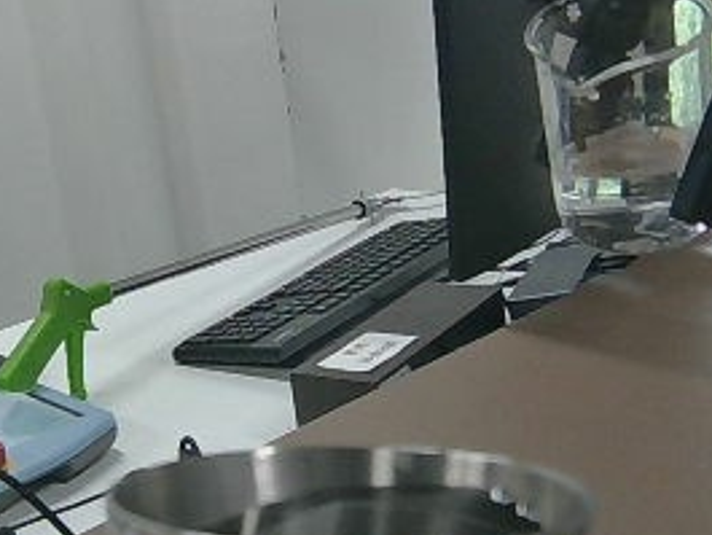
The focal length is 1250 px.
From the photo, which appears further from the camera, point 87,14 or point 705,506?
point 87,14

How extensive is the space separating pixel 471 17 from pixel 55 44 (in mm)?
1993

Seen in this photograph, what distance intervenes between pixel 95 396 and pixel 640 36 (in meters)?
0.905

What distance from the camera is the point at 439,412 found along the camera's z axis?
0.798 meters

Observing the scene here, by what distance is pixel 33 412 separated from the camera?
106.8 centimetres

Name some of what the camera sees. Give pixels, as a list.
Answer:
- beaker (621, 103)

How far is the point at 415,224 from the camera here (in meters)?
1.537

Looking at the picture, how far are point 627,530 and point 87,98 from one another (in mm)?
2244

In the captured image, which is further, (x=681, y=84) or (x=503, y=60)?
(x=503, y=60)

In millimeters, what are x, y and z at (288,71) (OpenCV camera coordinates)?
(-130, -378, 2411)

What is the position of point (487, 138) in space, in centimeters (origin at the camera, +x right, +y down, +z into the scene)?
(9.8, -9.7, 95.3)

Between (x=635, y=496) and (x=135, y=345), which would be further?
(x=135, y=345)

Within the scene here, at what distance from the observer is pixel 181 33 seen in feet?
8.328

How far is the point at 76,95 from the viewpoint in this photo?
273.2 centimetres

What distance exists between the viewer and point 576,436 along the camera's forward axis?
29.27 inches

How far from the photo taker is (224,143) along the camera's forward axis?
255.5cm

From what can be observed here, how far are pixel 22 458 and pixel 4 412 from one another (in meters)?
0.110

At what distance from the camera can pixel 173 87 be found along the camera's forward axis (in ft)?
8.510
